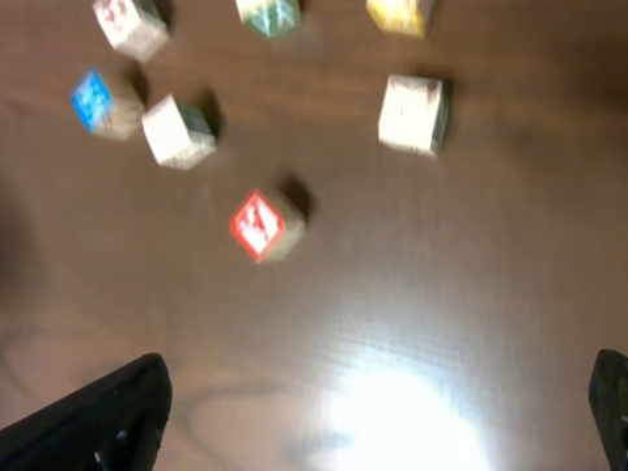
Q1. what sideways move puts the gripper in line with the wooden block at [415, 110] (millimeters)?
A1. My estimate is 22 millimeters to the right.

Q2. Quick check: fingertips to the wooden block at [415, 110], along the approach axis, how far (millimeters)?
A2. About 163 millimeters, forward only.

